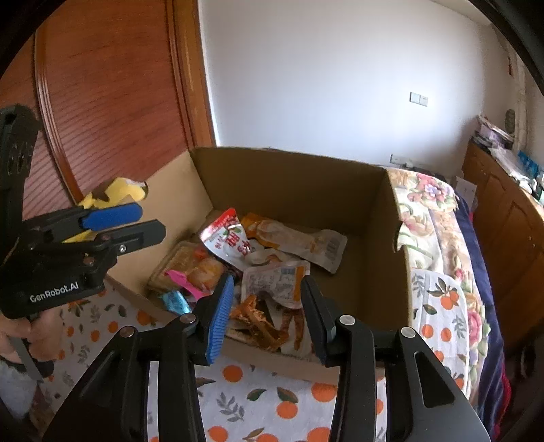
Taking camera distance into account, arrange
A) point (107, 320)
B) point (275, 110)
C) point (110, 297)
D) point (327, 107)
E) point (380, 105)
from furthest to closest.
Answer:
point (275, 110), point (327, 107), point (380, 105), point (110, 297), point (107, 320)

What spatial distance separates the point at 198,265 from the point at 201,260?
0.91 inches

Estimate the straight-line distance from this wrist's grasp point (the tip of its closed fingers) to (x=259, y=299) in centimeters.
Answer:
11.3

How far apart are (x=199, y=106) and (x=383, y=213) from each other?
2004mm

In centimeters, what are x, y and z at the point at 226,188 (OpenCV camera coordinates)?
(-6.7, -6.1, 33.9)

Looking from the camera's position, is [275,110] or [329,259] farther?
[275,110]

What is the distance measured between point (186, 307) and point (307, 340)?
132mm

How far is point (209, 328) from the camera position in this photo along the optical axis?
7.3 centimetres

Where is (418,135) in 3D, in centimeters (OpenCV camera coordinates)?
(129.9, -77.3, 132.6)

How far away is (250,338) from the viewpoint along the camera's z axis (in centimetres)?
20.7

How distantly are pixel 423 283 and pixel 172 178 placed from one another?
1.312 ft

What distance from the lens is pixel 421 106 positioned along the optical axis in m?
1.15

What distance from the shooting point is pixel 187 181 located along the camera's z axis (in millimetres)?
316

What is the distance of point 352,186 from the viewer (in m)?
0.26

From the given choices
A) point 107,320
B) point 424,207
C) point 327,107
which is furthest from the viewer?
point 327,107

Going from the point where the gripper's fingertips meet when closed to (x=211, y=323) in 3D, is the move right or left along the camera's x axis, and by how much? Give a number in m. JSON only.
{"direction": "left", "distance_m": 0.023}

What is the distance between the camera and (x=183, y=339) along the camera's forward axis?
6.5 cm

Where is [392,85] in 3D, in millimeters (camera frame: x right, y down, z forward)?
(1000, -1117, 1164)

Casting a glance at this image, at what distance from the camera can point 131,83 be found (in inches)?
23.17

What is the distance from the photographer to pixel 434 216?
70.2 cm

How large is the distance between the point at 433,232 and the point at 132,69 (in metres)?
1.41

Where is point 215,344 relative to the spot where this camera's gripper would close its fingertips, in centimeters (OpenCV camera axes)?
(-2.2, 1.2, -5.6)

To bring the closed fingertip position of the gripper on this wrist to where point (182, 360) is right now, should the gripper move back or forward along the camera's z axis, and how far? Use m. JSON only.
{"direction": "back", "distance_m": 0.075}

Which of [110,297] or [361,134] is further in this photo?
[361,134]

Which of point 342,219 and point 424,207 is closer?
point 342,219

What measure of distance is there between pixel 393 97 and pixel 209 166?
171.8cm

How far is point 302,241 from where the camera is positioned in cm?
28.4
